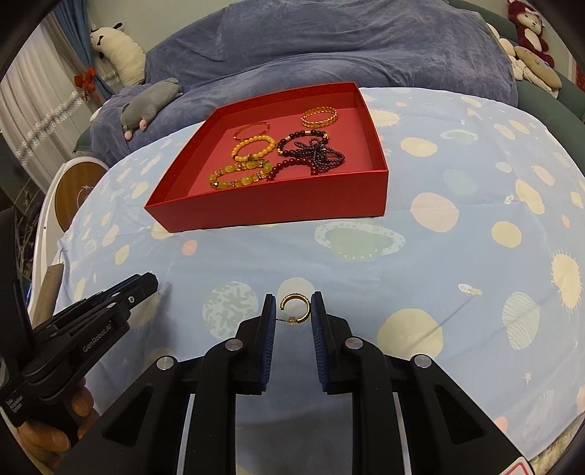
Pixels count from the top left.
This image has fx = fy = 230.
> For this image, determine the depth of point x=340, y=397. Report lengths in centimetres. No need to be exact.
It's about 12 cm away.
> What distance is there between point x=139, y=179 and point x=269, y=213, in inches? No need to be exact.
Around 14 in.
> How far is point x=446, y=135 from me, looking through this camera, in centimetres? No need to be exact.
Roughly 23 cm.
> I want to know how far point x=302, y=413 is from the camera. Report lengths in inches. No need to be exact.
5 in from the camera.
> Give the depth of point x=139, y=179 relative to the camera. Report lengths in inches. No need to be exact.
Somewhere near 15 in.
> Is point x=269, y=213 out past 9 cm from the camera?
Yes.
